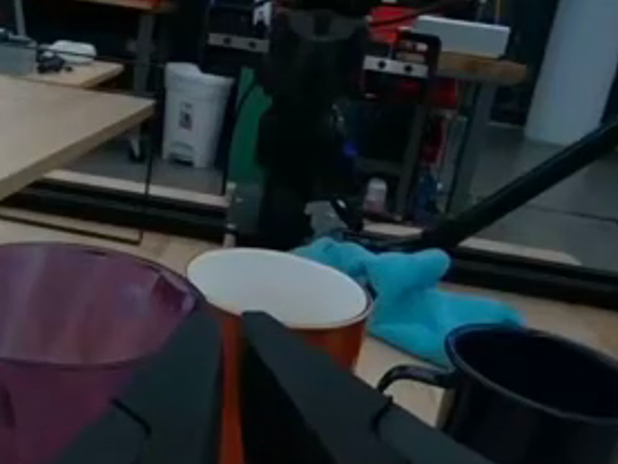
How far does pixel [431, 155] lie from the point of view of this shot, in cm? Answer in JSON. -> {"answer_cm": 398.6}
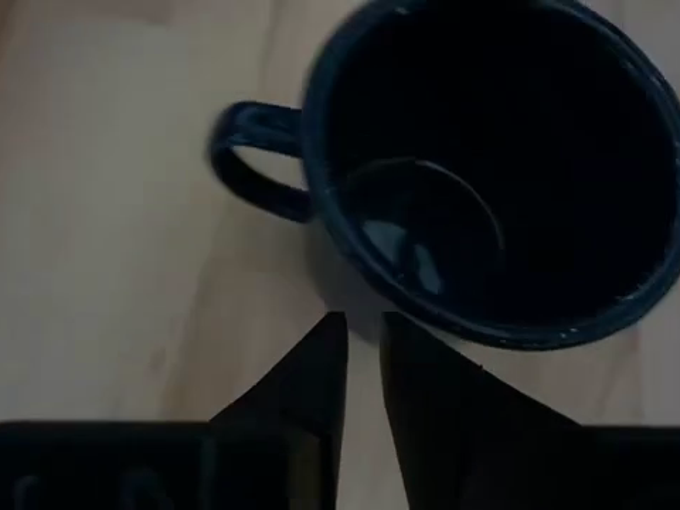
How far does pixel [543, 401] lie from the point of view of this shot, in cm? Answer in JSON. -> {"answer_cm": 18.5}
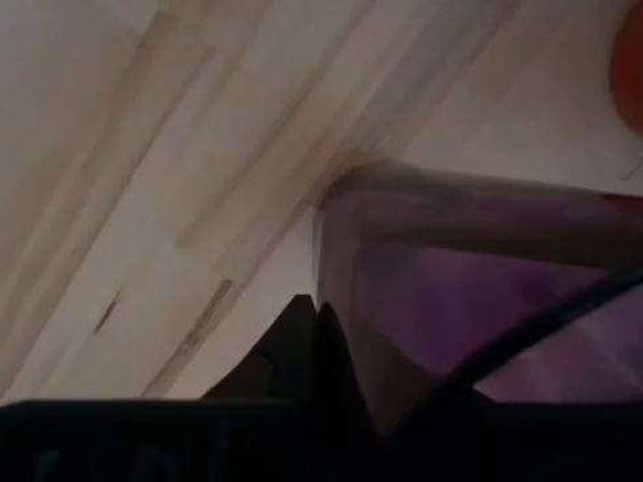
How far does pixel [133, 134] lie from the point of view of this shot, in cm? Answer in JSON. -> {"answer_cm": 17.6}
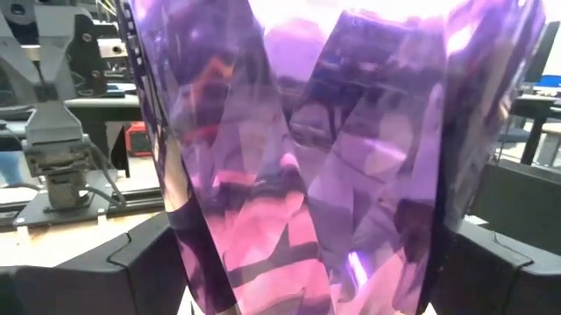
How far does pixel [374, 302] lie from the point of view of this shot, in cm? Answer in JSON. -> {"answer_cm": 7.1}
